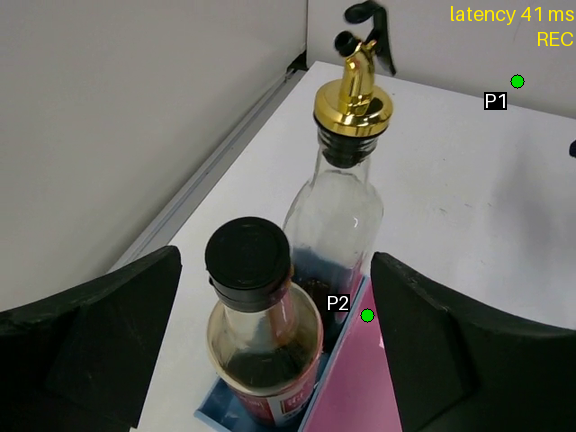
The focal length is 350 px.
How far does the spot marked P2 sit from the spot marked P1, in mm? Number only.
494

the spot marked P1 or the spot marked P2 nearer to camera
spot marked P2

